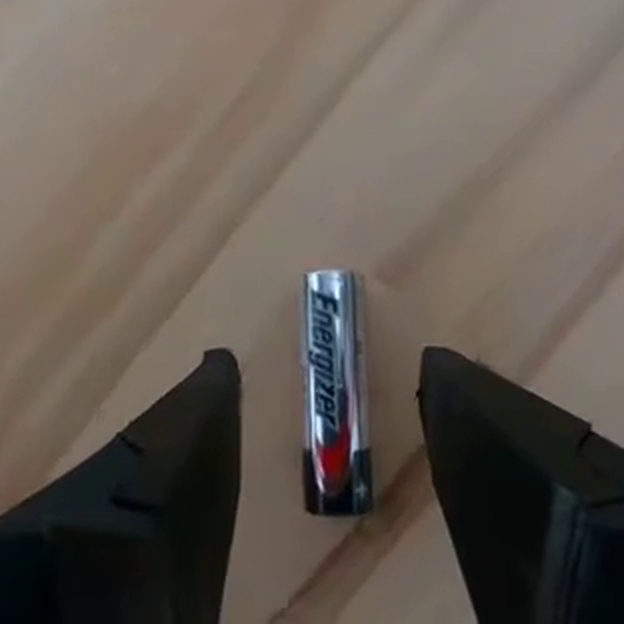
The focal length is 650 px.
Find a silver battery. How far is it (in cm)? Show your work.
Location: (333, 391)
Endpoints: (337, 271), (337, 515)
Apparent size = 515 - 271 = 244 px
Real size ≈ 5.0 cm
Depth = focal length · real size / apparent size = 650 · 5.0 / 244 = 13.3 cm
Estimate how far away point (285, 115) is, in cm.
15.2
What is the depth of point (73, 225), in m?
0.156
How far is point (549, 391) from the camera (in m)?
0.137
